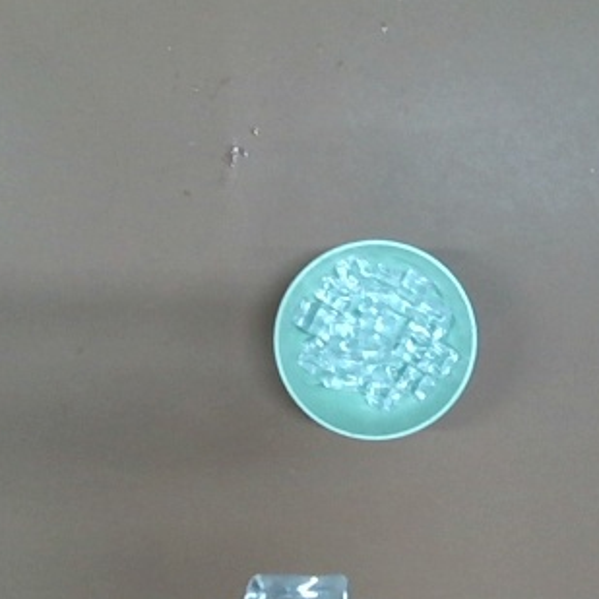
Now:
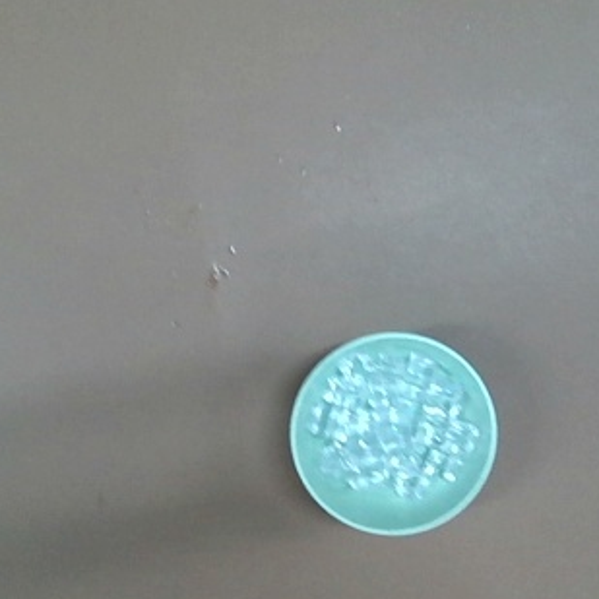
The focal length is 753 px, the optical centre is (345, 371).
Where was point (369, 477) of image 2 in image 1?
[343, 380]
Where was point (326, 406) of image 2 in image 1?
[316, 302]
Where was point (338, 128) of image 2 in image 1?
[383, 28]
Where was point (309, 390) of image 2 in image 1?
[301, 283]
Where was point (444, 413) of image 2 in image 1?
[429, 333]
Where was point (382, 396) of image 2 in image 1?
[372, 303]
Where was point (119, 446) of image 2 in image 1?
[108, 302]
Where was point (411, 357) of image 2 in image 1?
[409, 272]
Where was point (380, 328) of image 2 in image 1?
[385, 237]
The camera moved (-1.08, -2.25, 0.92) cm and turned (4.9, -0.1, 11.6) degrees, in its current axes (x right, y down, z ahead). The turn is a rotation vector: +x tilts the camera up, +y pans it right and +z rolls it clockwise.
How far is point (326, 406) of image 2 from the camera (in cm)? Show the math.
In image 1: (316, 302)
Lens distortion: small
Without the rotation = (316, 302) rotated by (-4.9, 0.1, -11.6) degrees = (311, 373)
Disparity in y = 373 − 406 = -33 px
Pixels from centre = 373 − 371 = 2 px
Depth = (focal length × move down − pixels from centre × move ahead) / disparity = (753 × (-2.25) − 2 × 0.92) / (-33) = (-1694.25 − 1.84) / (-33) = -1696.09 / (-33) = 51.4 cm
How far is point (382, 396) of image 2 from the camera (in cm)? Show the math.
In image 1: (372, 303)
Lens distortion: small
Without the rotation = (372, 303) rotated by (-4.9, 0.1, -11.6) degrees = (366, 363)
Disparity in y = 363 − 396 = -33 px
Pixels from centre = 363 − 371 = -8 px
Depth = (focal length × move down − pixels from centre × move ahead) / disparity = (753 × (-2.25) − (-8) × 0.92) / (-33) = (-1694.25 − (-7.36)) / (-33) = -1686.89 / (-33) = 51.1 cm
